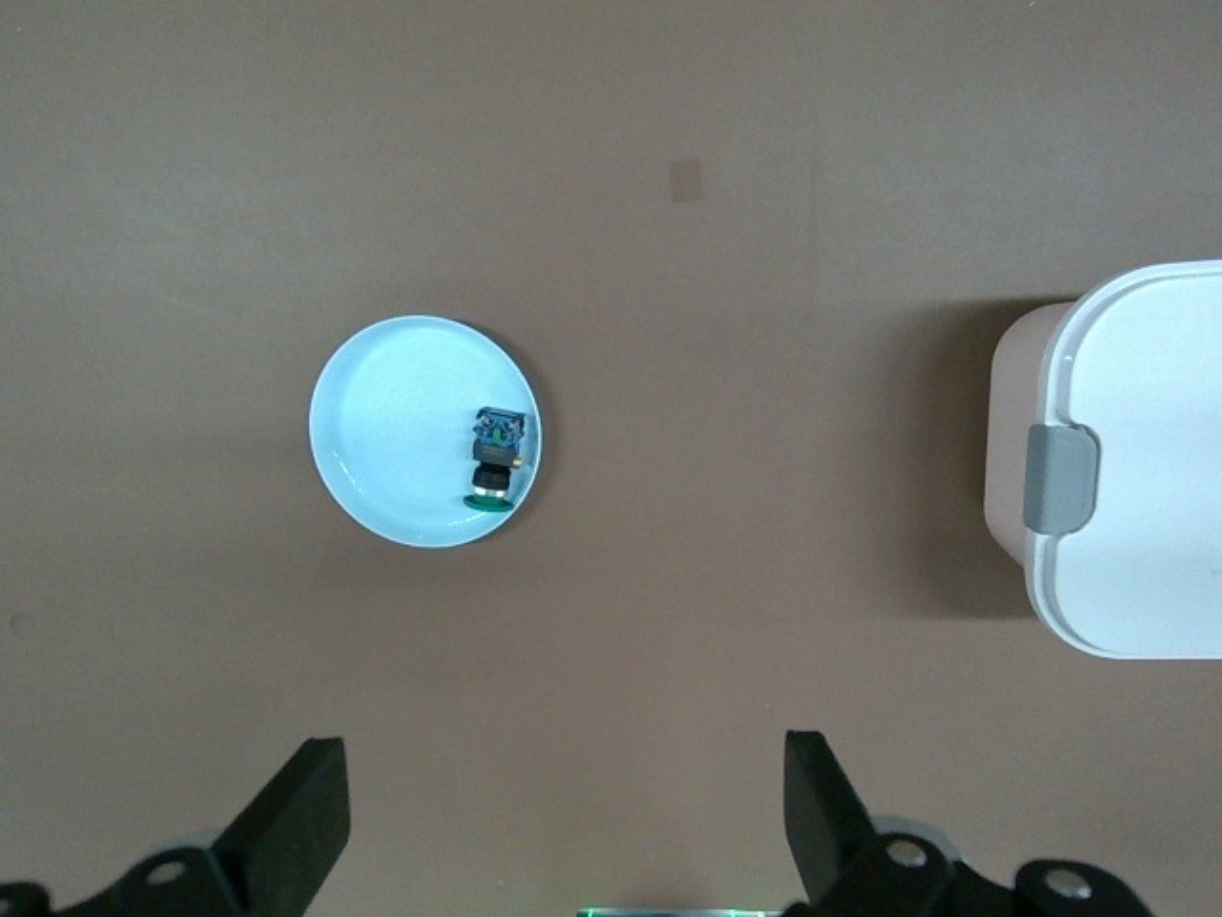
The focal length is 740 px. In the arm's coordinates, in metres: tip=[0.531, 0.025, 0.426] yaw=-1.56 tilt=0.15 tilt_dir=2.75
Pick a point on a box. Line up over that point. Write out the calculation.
Box: pixel (1127, 459)
Going straight down, the gripper lands at: (637, 419)
Offset right in the image ≈ 0.298 m
Offset up in the image ≈ -0.005 m
Image right, in the arm's axes = (cos(yaw), sin(yaw)) = (cos(-1.56), sin(-1.56)) = (0.011, -1.000)
Image up, in the arm's axes = (-sin(yaw), cos(yaw)) = (1.000, 0.011)
Move = offset right × image right + offset up × image up = 0.298 × (0.011, -1.000) + (-0.005) × (1.000, 0.011) = (-0.002, -0.298) m
Goal = tip + move = (0.531, 0.025) + (-0.002, -0.298) = (0.529, -0.273) m
Length of the move = √((-0.002)² + (-0.298)²) = 0.298 m
Lined up already (within 0.02 m)? 0.298 ≥ 0.02, so no
